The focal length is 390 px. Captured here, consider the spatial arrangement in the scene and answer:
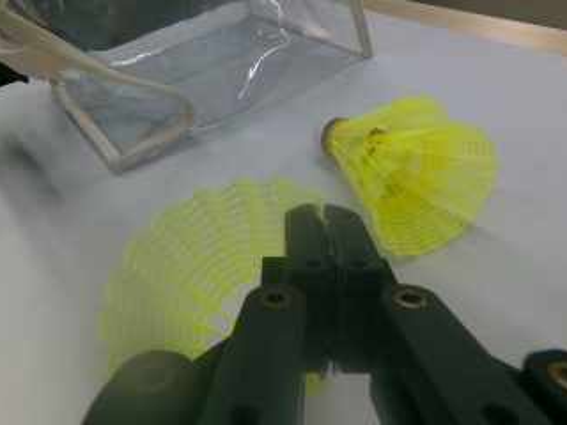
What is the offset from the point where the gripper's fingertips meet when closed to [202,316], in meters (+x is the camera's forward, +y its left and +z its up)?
(0.068, 0.047, -0.042)

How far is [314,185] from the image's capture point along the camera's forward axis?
0.238 meters

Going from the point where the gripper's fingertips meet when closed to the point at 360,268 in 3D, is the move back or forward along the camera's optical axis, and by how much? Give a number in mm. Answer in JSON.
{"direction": "back", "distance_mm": 33}

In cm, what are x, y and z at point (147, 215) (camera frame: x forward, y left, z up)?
(23.9, 8.4, -0.2)

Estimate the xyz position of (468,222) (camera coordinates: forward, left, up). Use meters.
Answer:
(0.194, -0.094, -0.005)

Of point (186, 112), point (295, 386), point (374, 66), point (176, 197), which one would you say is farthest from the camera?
point (374, 66)

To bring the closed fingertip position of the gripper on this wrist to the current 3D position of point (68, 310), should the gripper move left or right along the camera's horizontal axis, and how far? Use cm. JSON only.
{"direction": "left", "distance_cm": 11.9}

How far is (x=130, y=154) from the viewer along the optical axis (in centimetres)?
27.2

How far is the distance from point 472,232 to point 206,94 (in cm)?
24.8

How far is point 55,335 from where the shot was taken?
0.614ft

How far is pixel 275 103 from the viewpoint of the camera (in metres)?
0.316

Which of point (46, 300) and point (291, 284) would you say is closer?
point (291, 284)

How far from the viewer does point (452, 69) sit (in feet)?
1.030

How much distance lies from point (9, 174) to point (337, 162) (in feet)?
0.825

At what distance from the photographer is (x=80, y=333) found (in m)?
0.185

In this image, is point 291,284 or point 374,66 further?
point 374,66

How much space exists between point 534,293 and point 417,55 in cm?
24.8

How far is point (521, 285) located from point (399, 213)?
0.213ft

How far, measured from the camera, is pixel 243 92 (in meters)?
0.333

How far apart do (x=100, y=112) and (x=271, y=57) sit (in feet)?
0.549

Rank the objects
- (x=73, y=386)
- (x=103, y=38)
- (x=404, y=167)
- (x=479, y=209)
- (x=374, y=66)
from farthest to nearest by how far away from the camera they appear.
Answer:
1. (x=103, y=38)
2. (x=374, y=66)
3. (x=404, y=167)
4. (x=479, y=209)
5. (x=73, y=386)

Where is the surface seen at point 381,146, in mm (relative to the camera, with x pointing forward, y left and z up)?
(184, -47, 32)

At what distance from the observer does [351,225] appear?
101mm

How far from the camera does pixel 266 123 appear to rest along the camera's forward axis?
0.297m

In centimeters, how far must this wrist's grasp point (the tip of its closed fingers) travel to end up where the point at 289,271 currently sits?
3.3

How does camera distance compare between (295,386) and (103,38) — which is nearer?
(295,386)

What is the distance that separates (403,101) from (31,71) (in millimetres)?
198
